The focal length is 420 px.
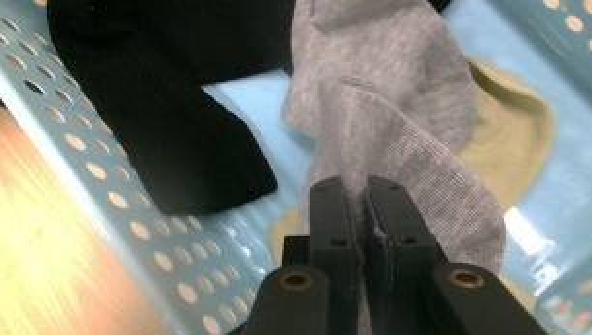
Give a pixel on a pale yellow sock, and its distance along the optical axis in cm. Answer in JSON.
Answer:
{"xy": [511, 129], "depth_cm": 20.0}

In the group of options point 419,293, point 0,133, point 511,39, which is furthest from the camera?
point 0,133

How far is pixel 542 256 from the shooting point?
0.642 ft

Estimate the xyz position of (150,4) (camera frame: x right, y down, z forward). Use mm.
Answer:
(-77, -87, 234)

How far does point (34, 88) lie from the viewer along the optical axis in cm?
18.2

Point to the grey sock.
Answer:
(392,111)

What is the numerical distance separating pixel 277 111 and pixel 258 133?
15 mm

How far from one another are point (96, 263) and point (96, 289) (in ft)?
0.046

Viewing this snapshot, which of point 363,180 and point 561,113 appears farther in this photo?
point 561,113

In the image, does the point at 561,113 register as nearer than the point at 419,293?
No

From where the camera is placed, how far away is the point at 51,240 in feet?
0.812

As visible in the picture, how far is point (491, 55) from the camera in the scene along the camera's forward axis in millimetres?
211

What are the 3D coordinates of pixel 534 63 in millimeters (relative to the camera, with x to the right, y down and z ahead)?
(119, -52, 207)

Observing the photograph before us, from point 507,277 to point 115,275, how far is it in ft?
0.676

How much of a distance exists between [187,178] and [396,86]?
104 millimetres

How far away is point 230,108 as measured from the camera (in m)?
0.232

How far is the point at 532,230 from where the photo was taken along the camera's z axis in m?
0.197

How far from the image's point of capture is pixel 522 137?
0.649 feet

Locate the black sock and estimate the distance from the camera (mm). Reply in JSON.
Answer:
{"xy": [168, 71], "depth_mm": 227}

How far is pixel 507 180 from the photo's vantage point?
0.195 meters
